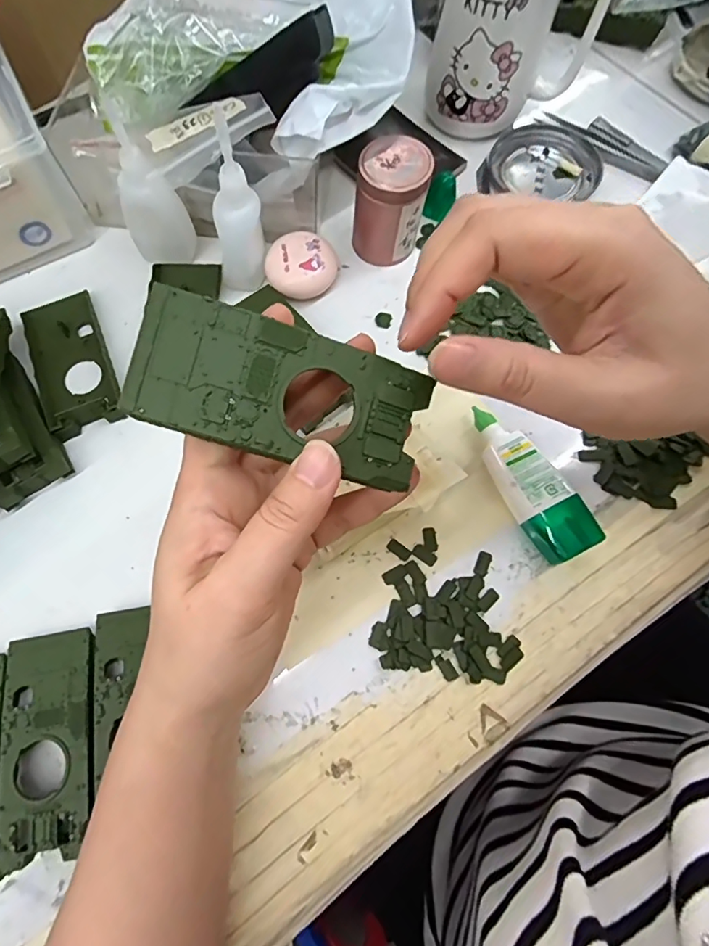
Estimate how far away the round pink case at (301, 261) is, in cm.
34.0
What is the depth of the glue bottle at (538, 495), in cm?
28.4
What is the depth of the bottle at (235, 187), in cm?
30.4
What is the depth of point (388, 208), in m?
0.30
